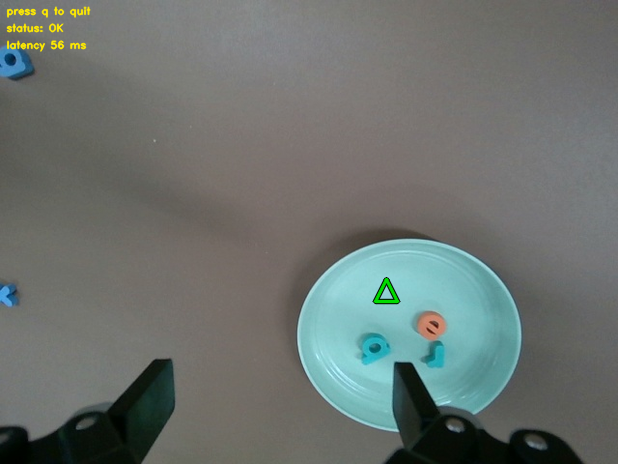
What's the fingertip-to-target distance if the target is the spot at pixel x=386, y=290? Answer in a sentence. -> The distance separating the spot at pixel x=386, y=290 from the fingertips is 201 mm.
